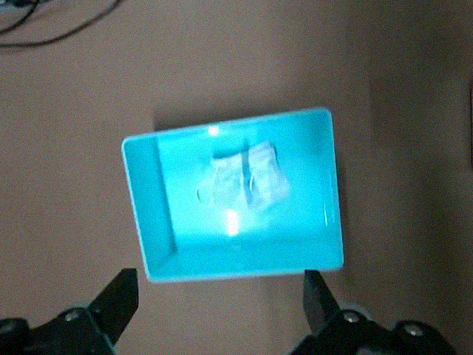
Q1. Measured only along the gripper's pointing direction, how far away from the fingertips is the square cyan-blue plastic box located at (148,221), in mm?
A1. 326

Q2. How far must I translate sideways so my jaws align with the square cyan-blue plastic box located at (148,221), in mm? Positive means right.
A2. -150

